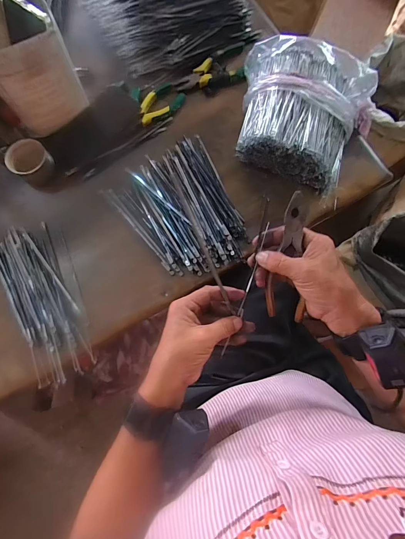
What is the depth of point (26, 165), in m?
0.471
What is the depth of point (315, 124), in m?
0.451
